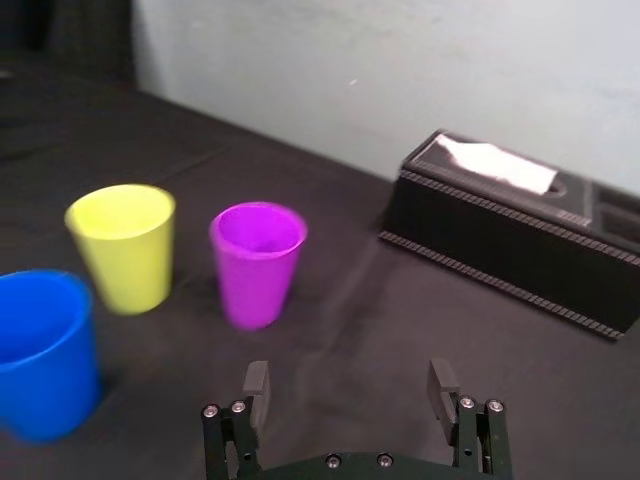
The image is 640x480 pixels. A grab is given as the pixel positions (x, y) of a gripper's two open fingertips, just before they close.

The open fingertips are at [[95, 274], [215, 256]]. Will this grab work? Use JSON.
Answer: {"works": false, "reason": "finger_hits_object"}

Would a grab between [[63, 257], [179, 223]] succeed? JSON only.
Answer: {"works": true}

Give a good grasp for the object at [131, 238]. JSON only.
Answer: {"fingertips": [[62, 253], [188, 234]]}

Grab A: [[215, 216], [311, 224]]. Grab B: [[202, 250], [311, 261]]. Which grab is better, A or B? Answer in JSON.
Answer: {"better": "B", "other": "misses"}

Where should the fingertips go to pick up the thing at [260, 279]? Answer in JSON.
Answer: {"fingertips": [[198, 255], [314, 262]]}

